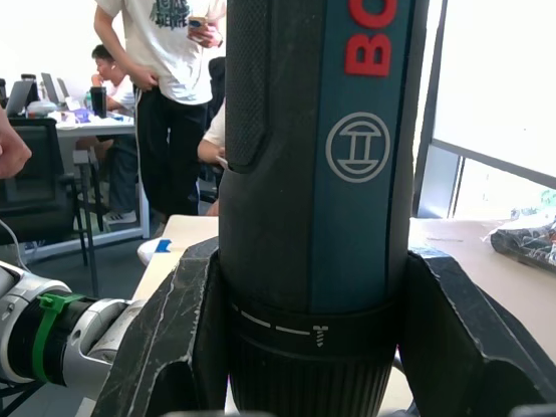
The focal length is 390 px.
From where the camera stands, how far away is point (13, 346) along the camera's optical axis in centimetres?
24.7

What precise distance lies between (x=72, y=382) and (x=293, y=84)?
0.256 m

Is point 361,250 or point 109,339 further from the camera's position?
point 109,339

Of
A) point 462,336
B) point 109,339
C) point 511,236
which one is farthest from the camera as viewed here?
point 511,236

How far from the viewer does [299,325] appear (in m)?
0.071

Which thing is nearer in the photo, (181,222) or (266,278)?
(266,278)

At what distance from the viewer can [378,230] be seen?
69 millimetres

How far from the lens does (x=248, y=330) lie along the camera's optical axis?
0.251 ft

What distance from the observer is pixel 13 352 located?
247mm

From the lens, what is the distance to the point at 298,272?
0.224 ft

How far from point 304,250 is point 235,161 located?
0.064 ft

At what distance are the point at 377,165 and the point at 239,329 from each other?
0.134ft

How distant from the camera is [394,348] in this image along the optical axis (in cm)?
8.4

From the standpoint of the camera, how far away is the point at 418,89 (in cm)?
6.5

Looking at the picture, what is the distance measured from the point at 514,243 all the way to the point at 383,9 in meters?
0.606

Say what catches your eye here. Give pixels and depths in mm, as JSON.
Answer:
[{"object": "electric screwdriver", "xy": [310, 166], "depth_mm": 63}]

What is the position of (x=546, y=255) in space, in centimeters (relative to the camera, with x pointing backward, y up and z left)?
(-53.1, -6.4, -36.4)

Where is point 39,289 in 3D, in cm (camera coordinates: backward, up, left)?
(-26.5, -5.4, 15.9)
